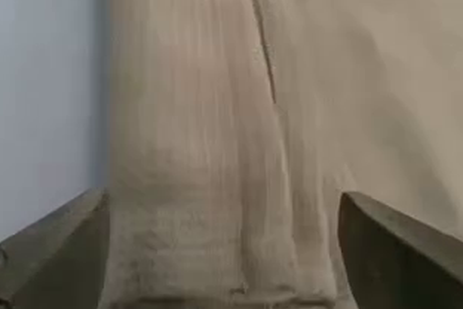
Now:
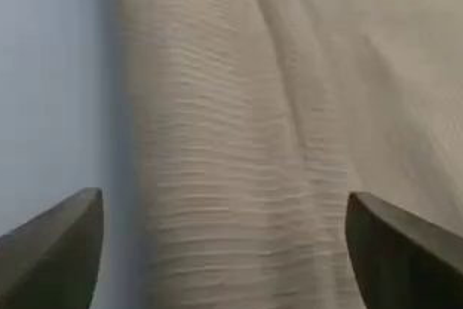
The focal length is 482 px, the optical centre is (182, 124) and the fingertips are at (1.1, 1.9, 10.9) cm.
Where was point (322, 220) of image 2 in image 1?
[298, 186]
